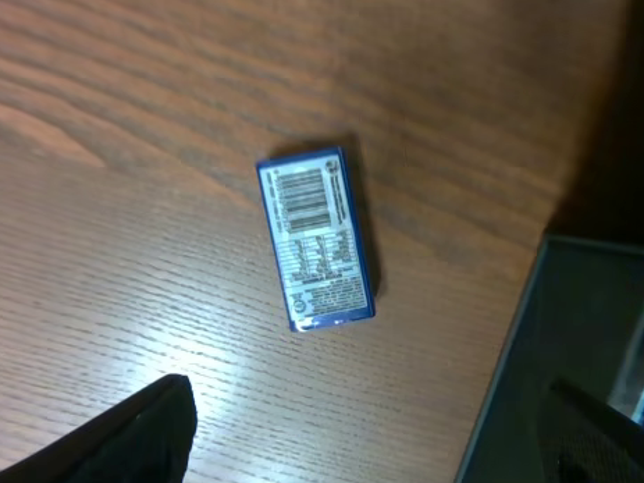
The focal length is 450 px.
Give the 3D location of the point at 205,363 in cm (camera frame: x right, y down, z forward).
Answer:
(-5.7, 6.1, 22.9)

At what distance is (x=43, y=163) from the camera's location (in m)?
0.222

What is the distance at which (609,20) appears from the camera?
0.678ft

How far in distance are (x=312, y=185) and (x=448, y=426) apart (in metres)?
0.142

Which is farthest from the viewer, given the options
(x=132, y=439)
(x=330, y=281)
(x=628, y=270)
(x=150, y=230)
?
(x=150, y=230)

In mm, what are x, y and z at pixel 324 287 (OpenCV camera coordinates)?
(2, 20, 200)

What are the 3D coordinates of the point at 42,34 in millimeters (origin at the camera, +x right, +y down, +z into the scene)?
(-127, -95, 216)

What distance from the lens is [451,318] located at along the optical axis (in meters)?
0.223

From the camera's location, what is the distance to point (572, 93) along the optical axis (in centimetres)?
21.0

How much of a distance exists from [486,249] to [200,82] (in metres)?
0.159

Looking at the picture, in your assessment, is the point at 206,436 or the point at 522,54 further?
the point at 206,436

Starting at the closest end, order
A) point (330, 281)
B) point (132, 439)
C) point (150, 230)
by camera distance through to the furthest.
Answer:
point (132, 439)
point (330, 281)
point (150, 230)

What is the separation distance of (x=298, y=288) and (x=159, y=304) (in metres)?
0.074

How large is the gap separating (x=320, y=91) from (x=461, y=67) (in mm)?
68

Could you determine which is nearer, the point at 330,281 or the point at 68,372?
the point at 330,281

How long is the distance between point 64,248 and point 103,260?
19 mm

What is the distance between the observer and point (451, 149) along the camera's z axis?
21.5 cm

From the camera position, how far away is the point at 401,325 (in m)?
0.224

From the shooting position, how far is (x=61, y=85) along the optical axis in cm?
21.8

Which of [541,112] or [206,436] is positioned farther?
[206,436]

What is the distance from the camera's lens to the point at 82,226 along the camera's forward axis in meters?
0.224

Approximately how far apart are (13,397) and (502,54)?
0.291m

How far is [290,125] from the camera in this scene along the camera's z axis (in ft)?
0.711
